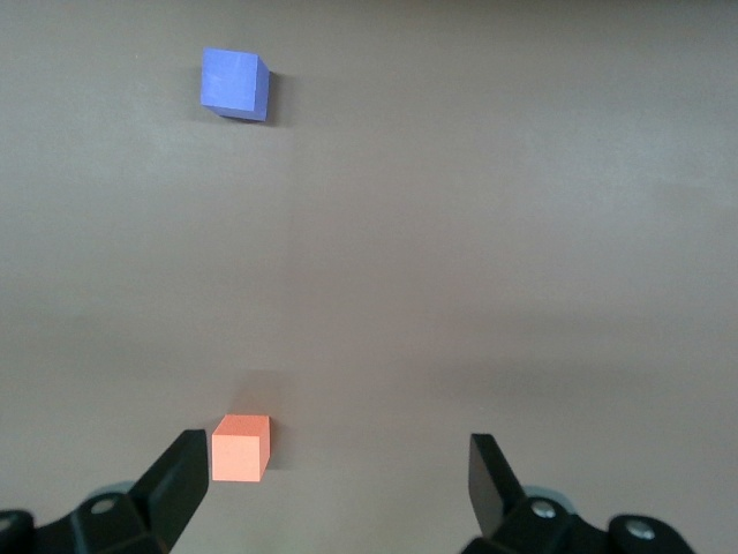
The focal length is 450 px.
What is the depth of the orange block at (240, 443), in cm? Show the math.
Actual size ≈ 8.3 cm
Edge pixels: (240, 414), (240, 480)
Size in the image = 480 - 414 = 66 px
Distance from the camera = focal length · actual size / size in the image = 450 · 8.3 / 66 = 56.6 cm
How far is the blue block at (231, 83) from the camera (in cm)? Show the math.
Actual size ≈ 7.3 cm
Edge pixels: (201, 81), (268, 87)
Size in the image = √((268 - 201)² + (87 - 81)²) = 67 px
Distance from the camera = focal length · actual size / size in the image = 450 · 7.3 / 67 = 49.0 cm
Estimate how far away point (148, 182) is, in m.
0.558
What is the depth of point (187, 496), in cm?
13.6
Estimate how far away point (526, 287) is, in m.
0.589
